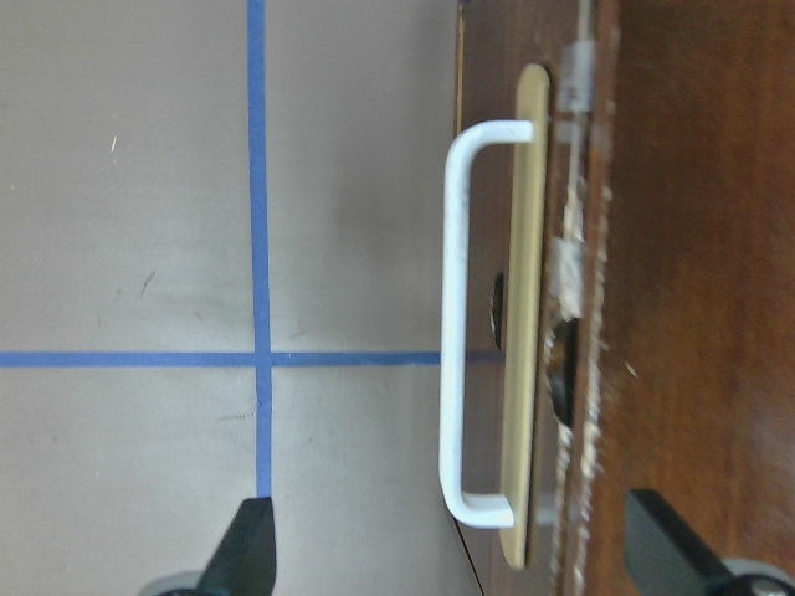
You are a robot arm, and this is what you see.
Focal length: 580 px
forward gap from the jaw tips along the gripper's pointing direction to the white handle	8 centimetres
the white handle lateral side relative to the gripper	right
